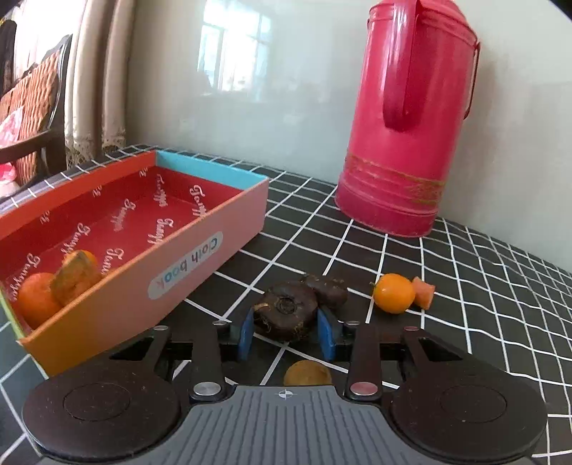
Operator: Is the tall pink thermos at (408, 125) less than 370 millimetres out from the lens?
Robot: Yes
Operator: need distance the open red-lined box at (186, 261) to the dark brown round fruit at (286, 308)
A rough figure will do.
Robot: 74 millimetres
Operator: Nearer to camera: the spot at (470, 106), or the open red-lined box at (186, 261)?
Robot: The open red-lined box at (186, 261)
